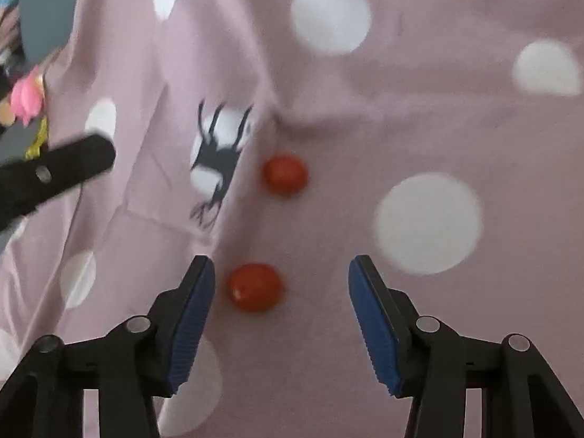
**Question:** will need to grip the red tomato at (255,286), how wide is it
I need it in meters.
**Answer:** 0.032 m.

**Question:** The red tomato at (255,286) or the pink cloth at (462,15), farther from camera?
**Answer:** The pink cloth.

